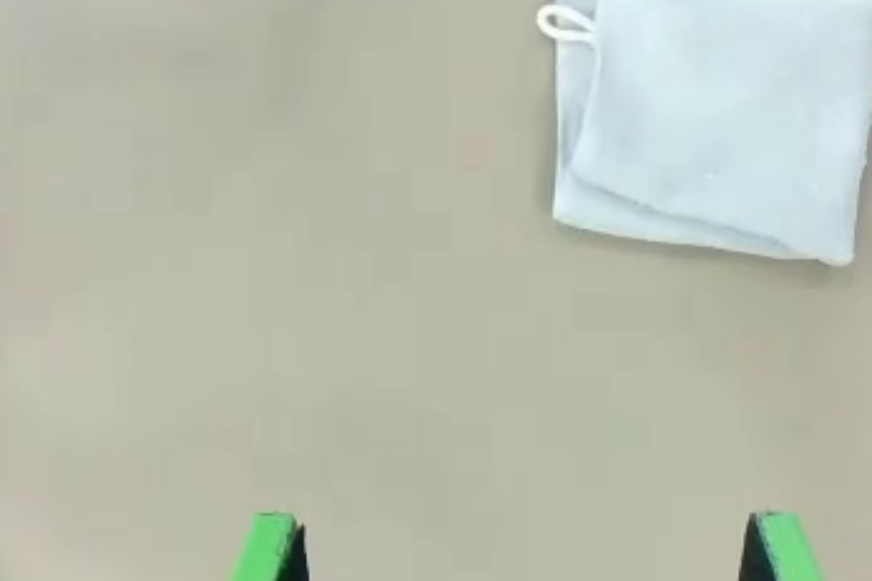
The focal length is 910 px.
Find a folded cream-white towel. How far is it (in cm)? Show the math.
Location: (719, 101)
Edges: (557, 81), (871, 124)
Span in the image = √((871 - 557)² + (124 - 81)²) = 317 px
Real span ≈ 18.9 cm
Distance from the camera = focal length · real span / span in the image = 910 · 18.9 / 317 = 54.3 cm
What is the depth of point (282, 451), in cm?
55.6
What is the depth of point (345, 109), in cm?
55.0
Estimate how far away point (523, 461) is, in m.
0.543
